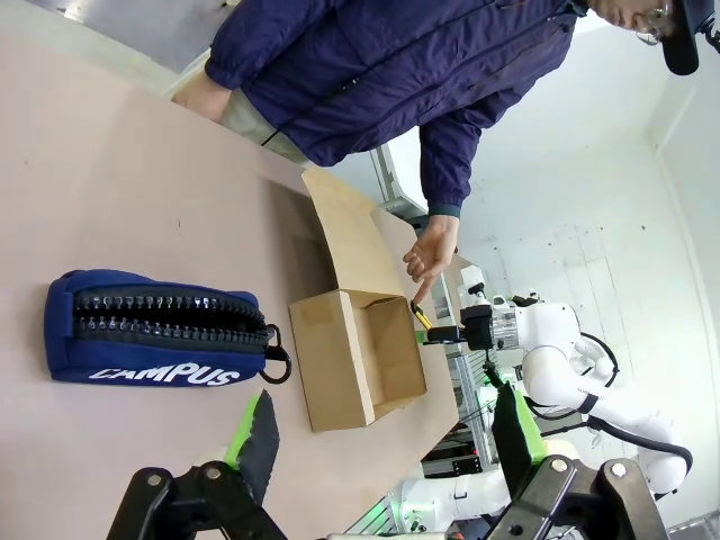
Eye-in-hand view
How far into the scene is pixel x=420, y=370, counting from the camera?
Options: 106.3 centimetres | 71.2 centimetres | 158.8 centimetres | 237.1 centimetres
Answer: 71.2 centimetres
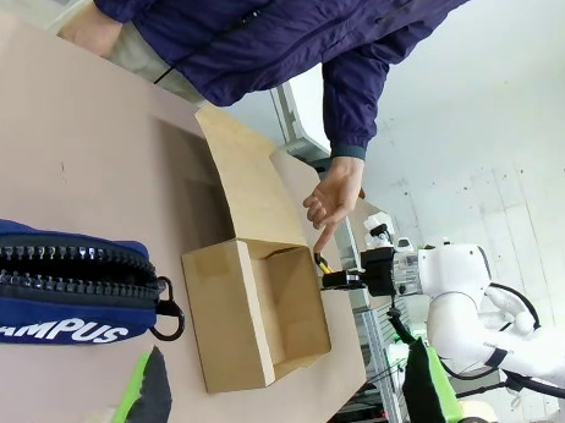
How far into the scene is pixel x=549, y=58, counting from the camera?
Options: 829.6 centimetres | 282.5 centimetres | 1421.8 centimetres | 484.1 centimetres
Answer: 282.5 centimetres
